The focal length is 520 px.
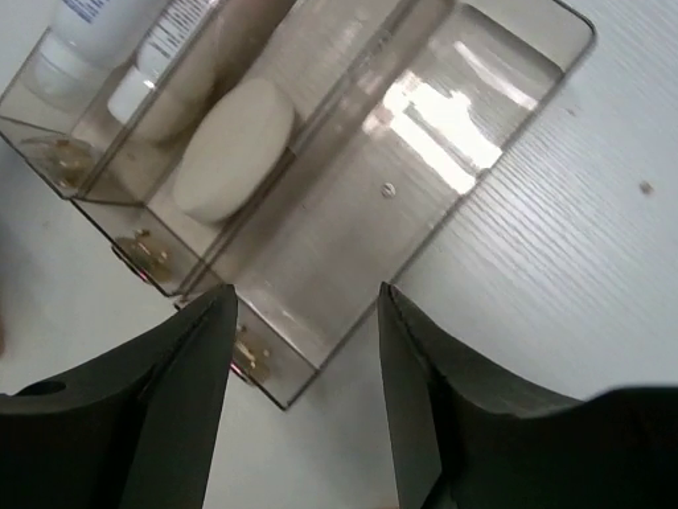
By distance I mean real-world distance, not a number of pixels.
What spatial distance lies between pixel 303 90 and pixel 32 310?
9.61 inches

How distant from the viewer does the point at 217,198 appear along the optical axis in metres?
0.258

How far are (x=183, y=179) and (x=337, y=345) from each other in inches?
5.19

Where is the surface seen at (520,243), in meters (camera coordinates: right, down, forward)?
(0.100, -0.006, 0.287)

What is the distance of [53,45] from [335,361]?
9.21 inches

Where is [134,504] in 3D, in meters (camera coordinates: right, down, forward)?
(-0.030, 0.036, 0.074)

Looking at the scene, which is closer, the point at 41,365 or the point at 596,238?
the point at 596,238

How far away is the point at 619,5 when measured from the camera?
272 millimetres

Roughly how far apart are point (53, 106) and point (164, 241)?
96mm

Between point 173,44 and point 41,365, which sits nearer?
point 173,44

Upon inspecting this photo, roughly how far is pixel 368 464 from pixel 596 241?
0.181 m

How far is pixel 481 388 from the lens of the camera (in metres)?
0.079

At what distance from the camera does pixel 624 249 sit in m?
0.276

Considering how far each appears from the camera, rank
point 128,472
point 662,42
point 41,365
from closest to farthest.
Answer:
point 128,472, point 662,42, point 41,365

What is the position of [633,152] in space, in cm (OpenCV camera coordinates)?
(15.6, -5.4, 27.3)

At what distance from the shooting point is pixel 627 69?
0.894 ft

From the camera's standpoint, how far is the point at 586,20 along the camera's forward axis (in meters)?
0.223

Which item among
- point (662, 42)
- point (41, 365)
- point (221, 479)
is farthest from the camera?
point (41, 365)

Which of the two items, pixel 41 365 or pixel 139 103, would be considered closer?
pixel 139 103

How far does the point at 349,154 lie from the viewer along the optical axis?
307 millimetres

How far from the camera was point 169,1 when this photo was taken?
27.7cm

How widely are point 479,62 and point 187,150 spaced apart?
0.177 metres

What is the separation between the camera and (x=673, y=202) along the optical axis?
27.0 cm
